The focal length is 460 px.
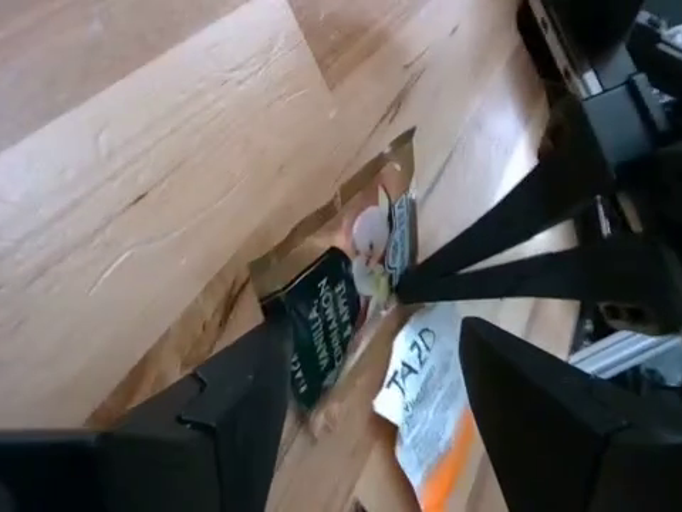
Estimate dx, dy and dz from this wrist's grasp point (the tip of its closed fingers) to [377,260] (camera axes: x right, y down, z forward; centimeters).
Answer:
(0.1, -1.8, 4.2)

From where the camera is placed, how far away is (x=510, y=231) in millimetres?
145

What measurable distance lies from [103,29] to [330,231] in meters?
0.074

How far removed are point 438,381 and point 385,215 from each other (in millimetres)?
69

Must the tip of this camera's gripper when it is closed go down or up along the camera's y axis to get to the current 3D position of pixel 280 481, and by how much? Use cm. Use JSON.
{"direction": "down", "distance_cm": 4.0}

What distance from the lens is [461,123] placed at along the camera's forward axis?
0.206m

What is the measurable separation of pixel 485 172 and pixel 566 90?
6.3 cm

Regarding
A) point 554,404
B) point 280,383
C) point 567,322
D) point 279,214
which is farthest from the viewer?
point 567,322

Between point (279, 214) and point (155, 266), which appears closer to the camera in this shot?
point (155, 266)

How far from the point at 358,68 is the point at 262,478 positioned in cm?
12.2

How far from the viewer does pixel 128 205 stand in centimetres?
9.1

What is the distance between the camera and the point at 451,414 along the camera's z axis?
7.28 inches

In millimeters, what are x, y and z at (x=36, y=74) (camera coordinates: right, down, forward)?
(-53, -31, 79)

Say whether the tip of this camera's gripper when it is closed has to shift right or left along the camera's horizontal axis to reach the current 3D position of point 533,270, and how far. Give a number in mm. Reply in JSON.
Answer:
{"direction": "right", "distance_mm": 48}

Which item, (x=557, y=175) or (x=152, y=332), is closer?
(x=152, y=332)

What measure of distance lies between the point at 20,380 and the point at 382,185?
115 mm

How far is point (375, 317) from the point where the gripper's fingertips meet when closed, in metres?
0.044

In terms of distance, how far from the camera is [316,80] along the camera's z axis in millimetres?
133

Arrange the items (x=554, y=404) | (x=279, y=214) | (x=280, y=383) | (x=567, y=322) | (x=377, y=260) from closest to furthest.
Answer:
(x=554, y=404)
(x=280, y=383)
(x=279, y=214)
(x=377, y=260)
(x=567, y=322)

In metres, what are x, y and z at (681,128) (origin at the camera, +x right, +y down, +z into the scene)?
(0.094, -0.035, 0.126)

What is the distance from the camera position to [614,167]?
4.88 inches

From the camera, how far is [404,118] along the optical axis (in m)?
0.169

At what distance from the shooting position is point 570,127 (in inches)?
5.11

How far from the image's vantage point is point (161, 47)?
97mm

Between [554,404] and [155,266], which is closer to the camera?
[554,404]

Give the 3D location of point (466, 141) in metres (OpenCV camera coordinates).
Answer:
(0.057, -0.052, 0.210)

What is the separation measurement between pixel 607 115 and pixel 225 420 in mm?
126
